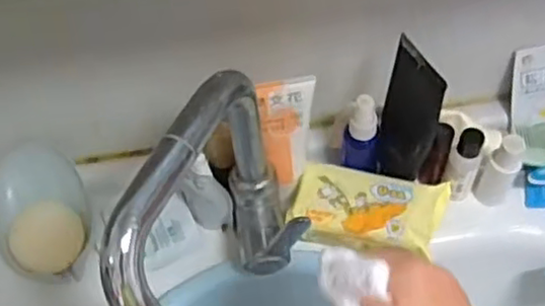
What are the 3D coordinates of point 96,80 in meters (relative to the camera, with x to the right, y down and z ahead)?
(-0.158, -0.065, 0.609)

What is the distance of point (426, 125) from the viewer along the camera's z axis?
52.8 cm

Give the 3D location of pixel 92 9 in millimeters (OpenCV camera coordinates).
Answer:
(-156, -124, 591)

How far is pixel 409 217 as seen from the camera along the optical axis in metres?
0.553

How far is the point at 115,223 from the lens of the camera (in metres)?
0.358

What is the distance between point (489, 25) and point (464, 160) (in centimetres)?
12.7

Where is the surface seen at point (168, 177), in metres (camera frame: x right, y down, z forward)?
(-0.058, 0.014, 0.377)

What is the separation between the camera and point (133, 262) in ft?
1.172

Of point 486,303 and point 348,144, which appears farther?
point 486,303

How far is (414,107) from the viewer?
0.531m

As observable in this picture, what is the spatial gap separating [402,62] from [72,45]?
286 millimetres

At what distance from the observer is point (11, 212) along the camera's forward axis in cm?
57.1

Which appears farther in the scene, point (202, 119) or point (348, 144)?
point (348, 144)

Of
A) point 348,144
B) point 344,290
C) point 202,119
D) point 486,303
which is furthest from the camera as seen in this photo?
point 486,303

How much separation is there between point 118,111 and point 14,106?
3.48 inches

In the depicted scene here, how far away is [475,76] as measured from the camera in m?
0.621

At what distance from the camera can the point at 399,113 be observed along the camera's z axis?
0.555 metres

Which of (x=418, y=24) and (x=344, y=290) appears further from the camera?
(x=418, y=24)

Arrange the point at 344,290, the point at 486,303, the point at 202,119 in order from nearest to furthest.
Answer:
1. the point at 344,290
2. the point at 202,119
3. the point at 486,303

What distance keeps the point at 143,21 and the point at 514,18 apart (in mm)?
327

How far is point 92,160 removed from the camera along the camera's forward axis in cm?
61.2

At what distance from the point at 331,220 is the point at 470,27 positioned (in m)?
0.213

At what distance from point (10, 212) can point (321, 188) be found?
26.5 centimetres
